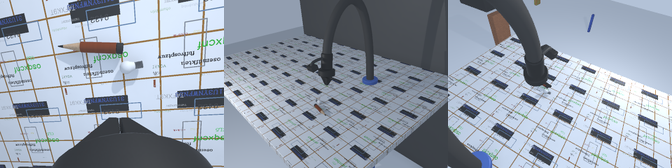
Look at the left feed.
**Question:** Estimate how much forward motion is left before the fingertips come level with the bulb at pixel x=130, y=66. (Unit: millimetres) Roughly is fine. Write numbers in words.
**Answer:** Eighty-three millimetres

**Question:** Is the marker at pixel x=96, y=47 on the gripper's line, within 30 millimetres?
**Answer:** No

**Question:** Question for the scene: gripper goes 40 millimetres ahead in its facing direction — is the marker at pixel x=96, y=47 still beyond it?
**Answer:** Yes

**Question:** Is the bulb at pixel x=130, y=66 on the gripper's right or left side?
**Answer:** Right

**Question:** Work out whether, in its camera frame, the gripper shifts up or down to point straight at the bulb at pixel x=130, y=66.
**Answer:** Up

